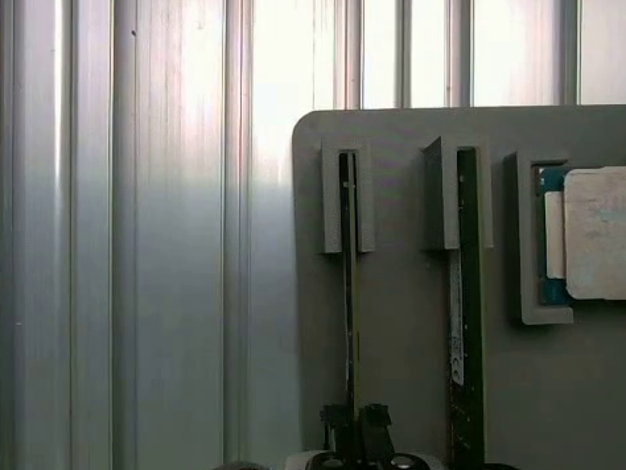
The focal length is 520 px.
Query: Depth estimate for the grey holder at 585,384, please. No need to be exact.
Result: It's 0.18 metres away.
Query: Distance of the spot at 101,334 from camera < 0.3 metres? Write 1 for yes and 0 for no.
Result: 1
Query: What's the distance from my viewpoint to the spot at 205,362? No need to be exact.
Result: Close to 0.18 metres.
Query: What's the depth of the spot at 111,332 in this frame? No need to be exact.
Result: 0.18 metres.
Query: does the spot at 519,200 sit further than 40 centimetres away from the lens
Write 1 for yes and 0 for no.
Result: 0
